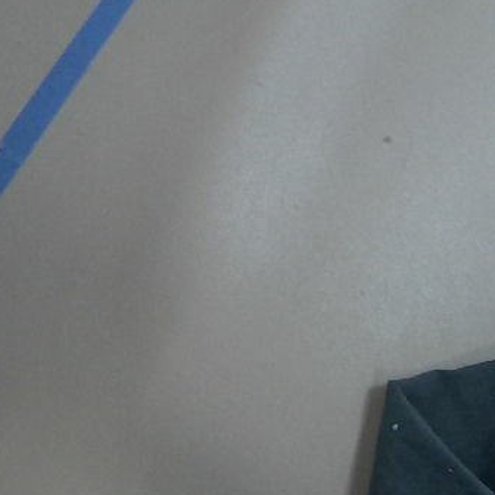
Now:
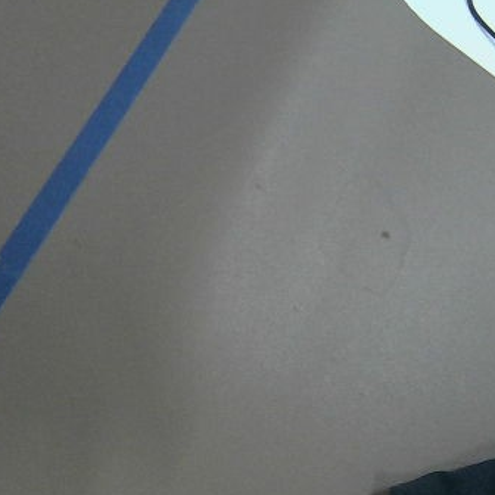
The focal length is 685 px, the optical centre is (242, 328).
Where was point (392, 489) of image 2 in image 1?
[390, 383]
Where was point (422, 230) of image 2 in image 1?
[424, 136]
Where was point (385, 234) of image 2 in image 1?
[386, 140]
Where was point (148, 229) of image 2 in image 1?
[149, 122]
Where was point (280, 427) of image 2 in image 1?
[280, 319]
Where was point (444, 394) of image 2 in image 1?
[444, 296]
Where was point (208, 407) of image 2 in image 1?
[208, 296]
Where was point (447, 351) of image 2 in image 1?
[448, 255]
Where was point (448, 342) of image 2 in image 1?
[449, 246]
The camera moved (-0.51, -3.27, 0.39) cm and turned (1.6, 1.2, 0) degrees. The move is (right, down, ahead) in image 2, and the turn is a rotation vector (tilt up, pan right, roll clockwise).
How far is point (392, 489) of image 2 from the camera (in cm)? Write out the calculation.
In image 1: (390, 383)
Lens distortion: small
Corrected for the turn = (390, 383) rotated by (-1.6, -1.2, 0) degrees = (375, 402)
Parallax in y = 402 - 489 = -87 px
Pixels from centre = 402 - 328 = 74 px
Depth = (focal length * move down - pixels from centre * move ahead) / parallax = (685 * (-3.27) - 74 * 0.39) / (-87) = (-2239.95 - 28.86) / (-87) = -2268.81 / (-87) = 26.1 cm
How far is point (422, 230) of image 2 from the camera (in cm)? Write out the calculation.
In image 1: (424, 136)
Lens distortion: small
Corrected for the turn = (424, 136) rotated by (-1.6, -1.2, 0) degrees = (407, 157)
Parallax in y = 157 - 230 = -73 px
Pixels from centre = 157 - 328 = -171 px
Depth = (focal length * move down - pixels from centre * move ahead) / parallax = (685 * (-3.27) - (-171) * 0.39) / (-73) = (-2239.95 - (-66.69)) / (-73) = -2173.26 / (-73) = 29.8 cm
